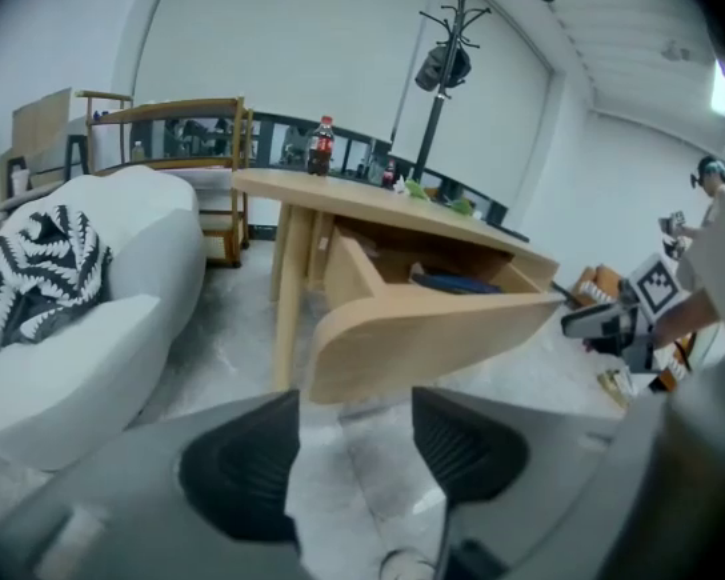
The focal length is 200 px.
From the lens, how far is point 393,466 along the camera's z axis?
341mm

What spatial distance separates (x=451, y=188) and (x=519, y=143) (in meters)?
1.007

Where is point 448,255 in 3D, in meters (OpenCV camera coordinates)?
(0.200, -0.080, 0.448)

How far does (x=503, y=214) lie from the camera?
2109 millimetres

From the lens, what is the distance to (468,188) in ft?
5.543

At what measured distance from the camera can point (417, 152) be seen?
1.333m

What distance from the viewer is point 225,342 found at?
48.3 cm

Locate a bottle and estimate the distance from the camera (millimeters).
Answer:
(320, 148), 440 millimeters

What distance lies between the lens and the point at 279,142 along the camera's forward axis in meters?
1.115

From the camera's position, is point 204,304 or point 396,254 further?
point 204,304

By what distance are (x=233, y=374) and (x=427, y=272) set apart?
1.599ft

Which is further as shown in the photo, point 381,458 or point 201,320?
point 201,320

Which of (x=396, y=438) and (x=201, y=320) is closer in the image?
(x=396, y=438)

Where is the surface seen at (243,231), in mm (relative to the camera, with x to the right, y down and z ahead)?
(-608, -302, 913)

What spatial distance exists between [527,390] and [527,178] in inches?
93.35

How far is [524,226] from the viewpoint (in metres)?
1.959

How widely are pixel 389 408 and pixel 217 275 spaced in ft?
2.636

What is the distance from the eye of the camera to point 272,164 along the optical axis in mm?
1172
